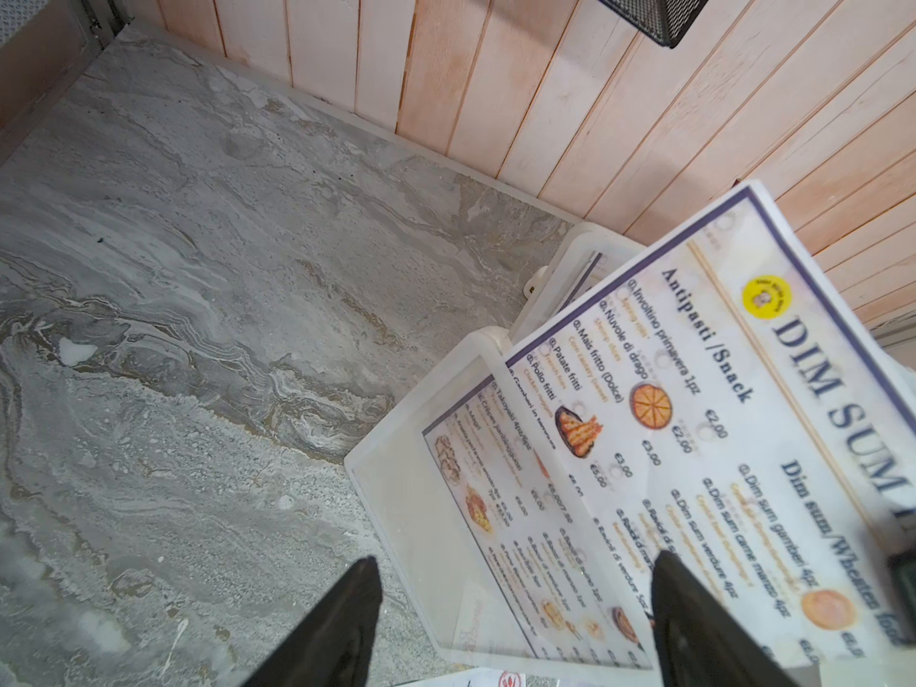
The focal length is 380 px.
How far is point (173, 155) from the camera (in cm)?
34.8
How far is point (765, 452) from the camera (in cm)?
13.4
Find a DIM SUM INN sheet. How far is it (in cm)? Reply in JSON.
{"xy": [736, 439], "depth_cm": 13.8}
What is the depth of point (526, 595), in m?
0.204
